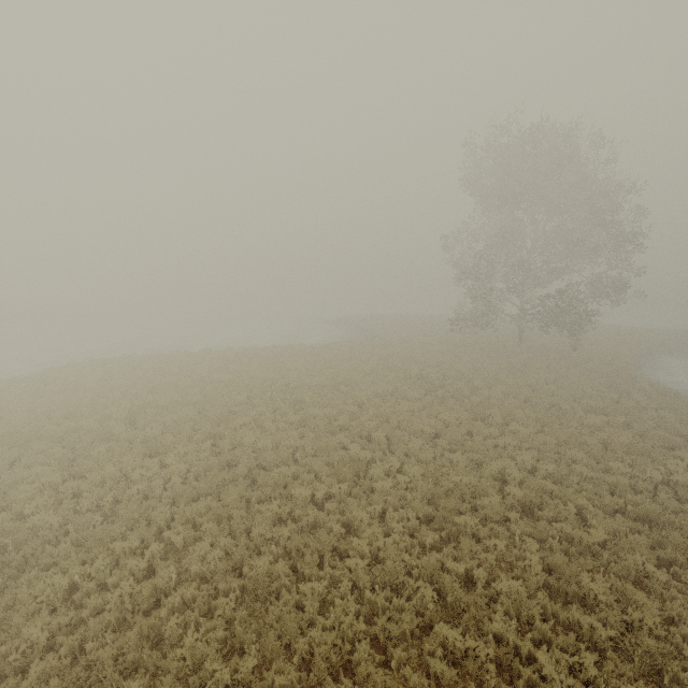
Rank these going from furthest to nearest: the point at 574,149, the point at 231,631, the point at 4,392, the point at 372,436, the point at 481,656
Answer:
the point at 574,149, the point at 4,392, the point at 372,436, the point at 231,631, the point at 481,656

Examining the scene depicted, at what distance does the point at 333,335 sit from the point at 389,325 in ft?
23.9

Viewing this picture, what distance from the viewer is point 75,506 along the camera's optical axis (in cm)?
1036

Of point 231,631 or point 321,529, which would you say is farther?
point 321,529

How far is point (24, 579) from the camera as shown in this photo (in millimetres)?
7574

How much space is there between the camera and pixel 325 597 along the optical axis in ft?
24.8

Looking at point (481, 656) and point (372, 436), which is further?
point (372, 436)

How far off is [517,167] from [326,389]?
838 inches

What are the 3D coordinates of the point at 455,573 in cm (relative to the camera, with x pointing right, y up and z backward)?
(255, -527, -790)

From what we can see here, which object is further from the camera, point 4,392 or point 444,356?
point 444,356

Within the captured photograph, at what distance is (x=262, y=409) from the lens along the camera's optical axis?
16.7 m

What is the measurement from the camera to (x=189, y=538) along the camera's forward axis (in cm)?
909

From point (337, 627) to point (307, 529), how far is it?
3.07 metres

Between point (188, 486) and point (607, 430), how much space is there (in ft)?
54.5

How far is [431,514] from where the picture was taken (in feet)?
32.4

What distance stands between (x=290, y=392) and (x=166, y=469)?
7.30 meters

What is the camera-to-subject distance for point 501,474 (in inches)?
472

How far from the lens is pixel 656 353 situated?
30.1 m

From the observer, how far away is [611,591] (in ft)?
23.9

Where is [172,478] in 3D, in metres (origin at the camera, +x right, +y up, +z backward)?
(-5.63, -4.43, -11.30)

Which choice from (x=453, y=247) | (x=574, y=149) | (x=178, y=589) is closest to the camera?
(x=178, y=589)
